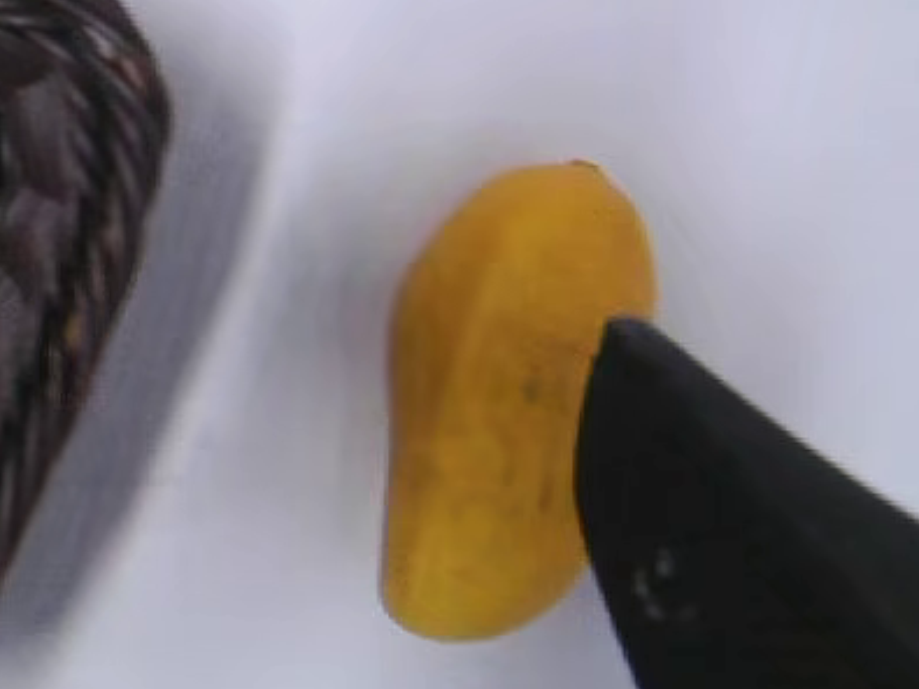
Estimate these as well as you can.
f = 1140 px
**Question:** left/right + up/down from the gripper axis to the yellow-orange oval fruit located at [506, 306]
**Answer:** You'd move 47 mm to the right and 49 mm down.

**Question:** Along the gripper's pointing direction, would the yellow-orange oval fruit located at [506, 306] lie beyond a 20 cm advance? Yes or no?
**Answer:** no

